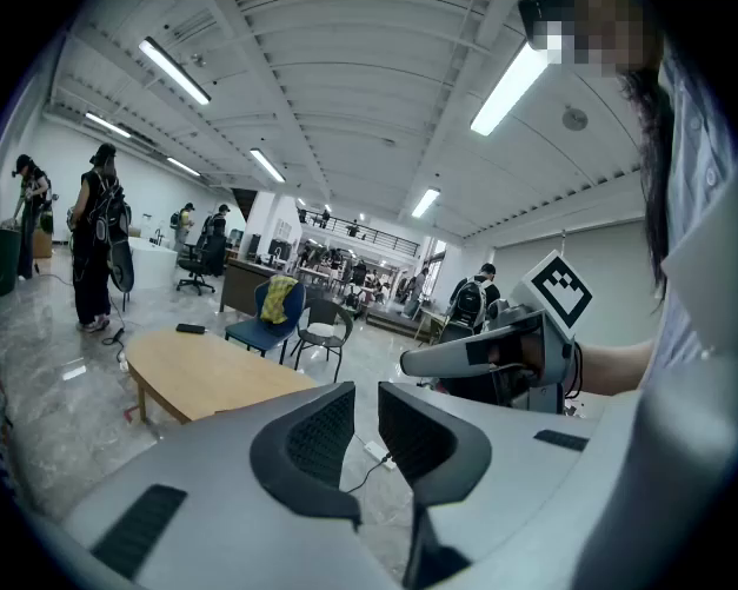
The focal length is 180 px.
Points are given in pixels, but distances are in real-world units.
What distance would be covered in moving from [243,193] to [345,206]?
3598 millimetres

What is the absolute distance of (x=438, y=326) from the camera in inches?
122.12

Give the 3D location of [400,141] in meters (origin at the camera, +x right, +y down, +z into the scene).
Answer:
(0.435, -2.065, 1.953)

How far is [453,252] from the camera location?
4.582 meters

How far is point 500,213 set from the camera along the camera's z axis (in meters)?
2.725

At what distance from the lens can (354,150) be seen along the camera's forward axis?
2.351 m

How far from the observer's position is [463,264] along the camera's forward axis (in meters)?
4.118

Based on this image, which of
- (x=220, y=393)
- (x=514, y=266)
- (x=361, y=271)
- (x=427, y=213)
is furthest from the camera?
(x=361, y=271)

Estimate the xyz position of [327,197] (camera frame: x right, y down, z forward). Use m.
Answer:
(-1.026, -2.459, 4.083)

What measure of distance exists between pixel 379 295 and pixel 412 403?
4601 mm

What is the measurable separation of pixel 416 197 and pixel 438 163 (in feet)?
3.290

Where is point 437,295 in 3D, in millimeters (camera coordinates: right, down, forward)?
(1895, 0, 4773)

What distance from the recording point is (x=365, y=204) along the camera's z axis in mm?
4225

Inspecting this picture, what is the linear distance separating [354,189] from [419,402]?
4.338m

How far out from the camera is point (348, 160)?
2673 mm

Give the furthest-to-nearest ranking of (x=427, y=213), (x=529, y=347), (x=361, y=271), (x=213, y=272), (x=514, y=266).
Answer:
(x=361, y=271) > (x=427, y=213) > (x=514, y=266) > (x=213, y=272) > (x=529, y=347)

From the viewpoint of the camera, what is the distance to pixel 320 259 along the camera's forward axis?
176.12 inches

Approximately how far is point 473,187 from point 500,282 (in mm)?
1852

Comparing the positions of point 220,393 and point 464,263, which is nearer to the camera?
point 220,393

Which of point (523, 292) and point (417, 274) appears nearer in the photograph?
point (523, 292)

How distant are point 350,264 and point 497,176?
357.5 cm

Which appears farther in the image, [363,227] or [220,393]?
[363,227]

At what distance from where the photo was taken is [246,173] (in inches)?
142.82
